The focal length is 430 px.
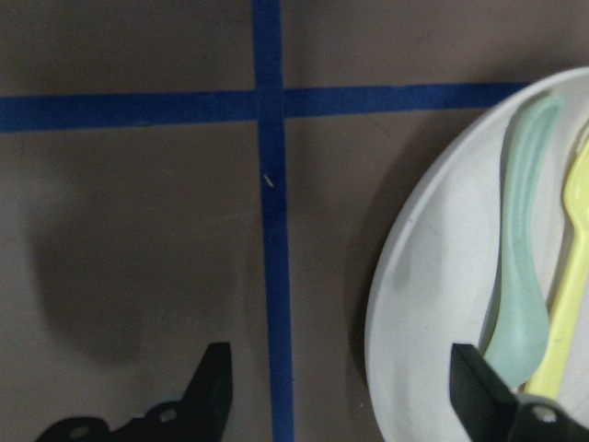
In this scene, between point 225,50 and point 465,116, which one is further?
point 465,116

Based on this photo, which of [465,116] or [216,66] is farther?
[465,116]

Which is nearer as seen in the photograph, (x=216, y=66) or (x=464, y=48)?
(x=216, y=66)

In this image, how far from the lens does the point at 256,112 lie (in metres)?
0.159

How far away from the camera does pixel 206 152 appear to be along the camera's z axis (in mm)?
156

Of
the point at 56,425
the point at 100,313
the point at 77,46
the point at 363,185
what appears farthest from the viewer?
the point at 363,185

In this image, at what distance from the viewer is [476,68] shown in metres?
0.188

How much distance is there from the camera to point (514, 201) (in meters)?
0.197

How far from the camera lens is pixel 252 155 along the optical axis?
16.2cm

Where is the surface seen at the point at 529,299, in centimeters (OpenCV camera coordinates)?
(11.3, 3.9, 21.3)

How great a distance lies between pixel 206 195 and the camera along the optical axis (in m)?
0.160

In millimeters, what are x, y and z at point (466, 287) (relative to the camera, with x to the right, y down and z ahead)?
(81, 33, 213)

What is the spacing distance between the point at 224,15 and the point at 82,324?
4.75 inches

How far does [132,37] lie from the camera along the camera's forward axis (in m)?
0.138

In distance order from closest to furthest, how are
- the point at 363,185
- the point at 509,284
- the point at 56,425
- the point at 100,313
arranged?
the point at 56,425, the point at 100,313, the point at 363,185, the point at 509,284

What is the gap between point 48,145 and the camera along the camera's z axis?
13.8 cm

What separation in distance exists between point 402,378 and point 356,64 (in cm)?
14.4

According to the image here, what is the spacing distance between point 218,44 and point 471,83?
0.365 ft

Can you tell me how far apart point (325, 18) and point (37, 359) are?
0.531 ft

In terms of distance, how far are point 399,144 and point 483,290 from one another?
0.089m

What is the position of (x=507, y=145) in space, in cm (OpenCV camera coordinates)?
(9.0, -3.3, 18.9)

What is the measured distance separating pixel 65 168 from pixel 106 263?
0.036m

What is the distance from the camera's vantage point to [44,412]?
160mm
